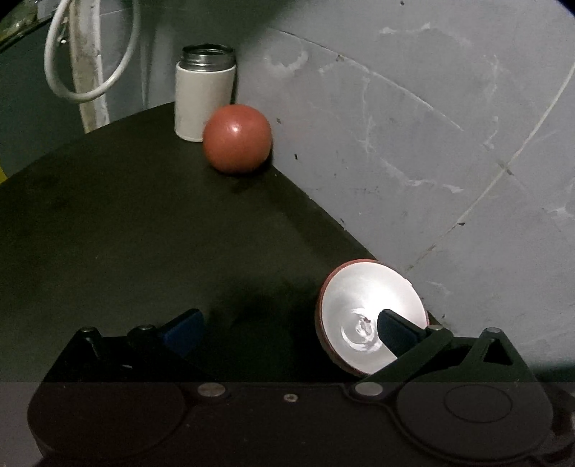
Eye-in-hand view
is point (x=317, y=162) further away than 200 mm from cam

yes

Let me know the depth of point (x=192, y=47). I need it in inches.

Maybe 8.9 in.

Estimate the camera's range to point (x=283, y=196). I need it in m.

Around 0.270 m.

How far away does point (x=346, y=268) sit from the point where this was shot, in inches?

7.5 in.

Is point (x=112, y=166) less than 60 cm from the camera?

yes

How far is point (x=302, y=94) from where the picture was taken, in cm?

21.9 cm, roughly.

